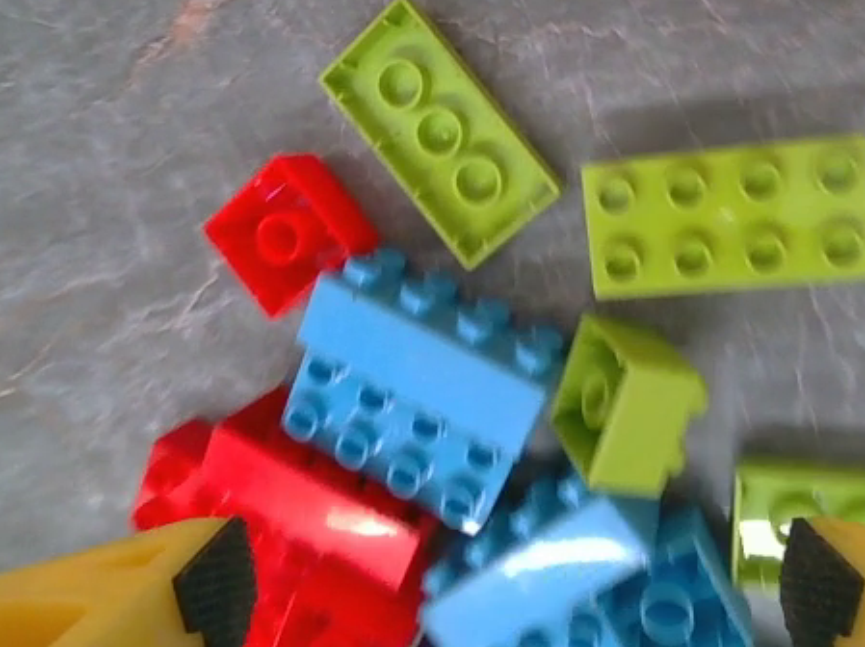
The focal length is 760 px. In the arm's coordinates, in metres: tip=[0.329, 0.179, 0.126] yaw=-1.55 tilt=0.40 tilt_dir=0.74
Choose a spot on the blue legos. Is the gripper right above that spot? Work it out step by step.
Blue legos: at (550, 607)
Spot straight below the gripper: (615, 364)
Gap right in the image ≈ -0.014 m
Gap up in the image ≈ -0.062 m
Image right, in the arm's axes = (cos(yaw), sin(yaw)) = (cos(-1.55), sin(-1.55)) = (0.021, -1.000)
Image up, in the arm's axes = (-sin(yaw), cos(yaw)) = (1.000, 0.021)
Move = gap right · image right + gap up · image up = -0.014 · (0.021, -1.000) + (-0.062) · (1.000, 0.021) = (-0.062, 0.013) m
Goal = tip + move = (0.329, 0.179) + (-0.062, 0.013) = (0.267, 0.192) m
Distance to move = √((-0.062)² + 0.013²) = 0.063 m
Lined up (within 0.02 m)? 0.063 ≥ 0.02, so no
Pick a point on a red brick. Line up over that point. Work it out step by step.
Red brick: at (176, 478)
Spot straight below the gripper: (615, 364)
Gap right in the image ≈ -0.130 m
Gap up in the image ≈ -0.046 m
Image right, in the arm's axes = (cos(yaw), sin(yaw)) = (cos(-1.55), sin(-1.55)) = (0.021, -1.000)
Image up, in the arm's axes = (-sin(yaw), cos(yaw)) = (1.000, 0.021)
Move = gap right · image right + gap up · image up = -0.130 · (0.021, -1.000) + (-0.046) · (1.000, 0.021) = (-0.049, 0.129) m
Goal = tip + move = (0.329, 0.179) + (-0.049, 0.129) = (0.280, 0.308) m
Distance to move = √((-0.049)² + 0.129²) = 0.138 m
Lined up before the move (within 0.02 m)? 0.138 ≥ 0.02, so no
